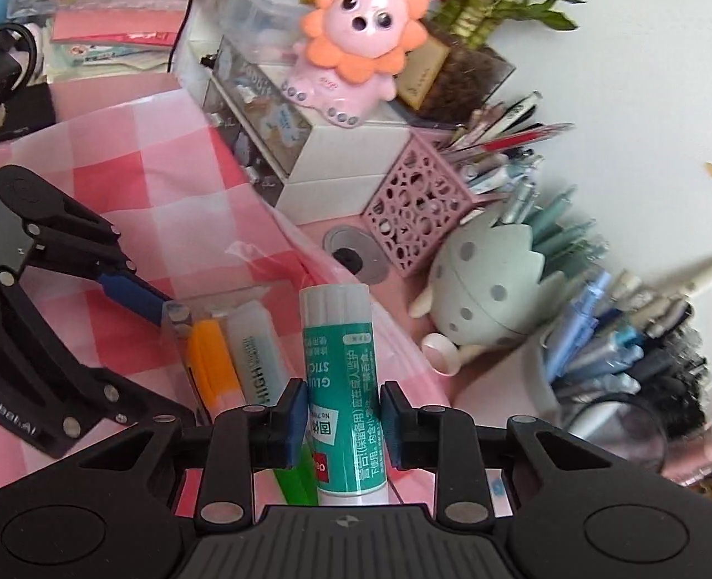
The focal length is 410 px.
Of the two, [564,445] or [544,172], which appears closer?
[564,445]

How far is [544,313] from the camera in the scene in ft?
0.827

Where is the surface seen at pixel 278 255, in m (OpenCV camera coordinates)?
(-0.053, -0.023, 0.277)

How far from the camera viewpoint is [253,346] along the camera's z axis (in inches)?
7.98

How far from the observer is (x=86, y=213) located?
0.192m

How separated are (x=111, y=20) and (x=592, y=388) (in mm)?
702

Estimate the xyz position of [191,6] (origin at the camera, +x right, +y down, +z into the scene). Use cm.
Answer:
(-16.4, -28.5, 32.1)

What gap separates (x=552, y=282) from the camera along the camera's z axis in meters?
0.243

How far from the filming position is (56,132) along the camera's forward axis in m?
0.245

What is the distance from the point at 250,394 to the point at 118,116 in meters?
0.244

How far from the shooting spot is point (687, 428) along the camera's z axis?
0.523 ft

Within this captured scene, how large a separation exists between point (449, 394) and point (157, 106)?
316 millimetres

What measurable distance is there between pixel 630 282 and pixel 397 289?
0.181 m

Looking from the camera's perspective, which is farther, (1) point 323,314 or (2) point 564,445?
(1) point 323,314

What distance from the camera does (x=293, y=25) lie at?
0.239 metres

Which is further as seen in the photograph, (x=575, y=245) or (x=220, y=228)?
(x=220, y=228)

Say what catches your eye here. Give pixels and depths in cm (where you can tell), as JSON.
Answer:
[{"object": "green-and-white glue stick", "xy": [342, 374], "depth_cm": 12.7}, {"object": "clear plastic box", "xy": [176, 317]}]

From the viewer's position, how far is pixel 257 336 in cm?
20.5
